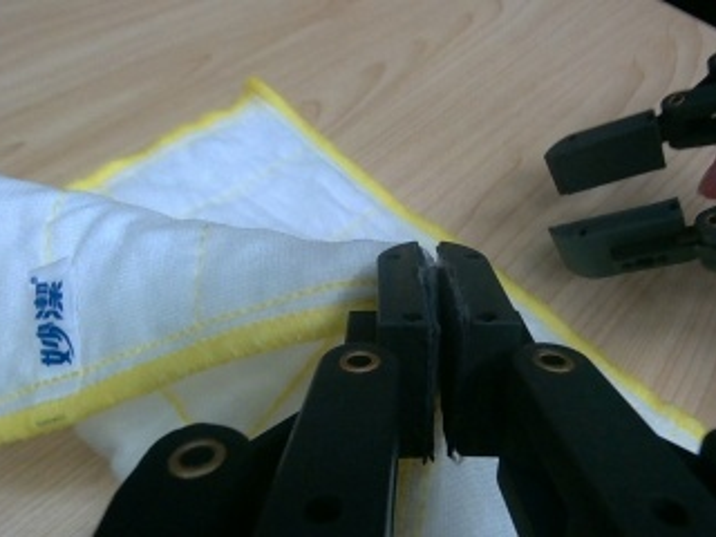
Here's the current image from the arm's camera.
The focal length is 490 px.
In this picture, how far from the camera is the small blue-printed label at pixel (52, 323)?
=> 14cm
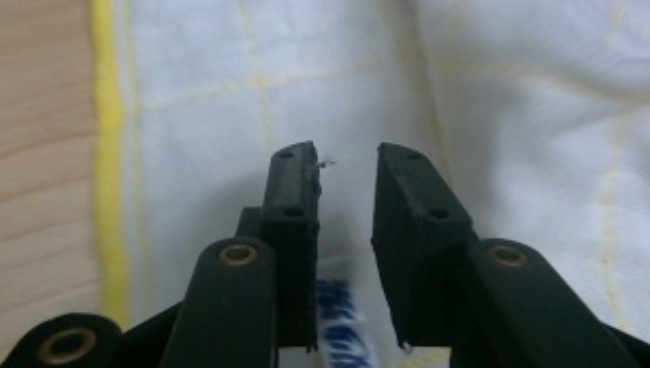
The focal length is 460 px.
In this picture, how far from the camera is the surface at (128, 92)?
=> 14cm
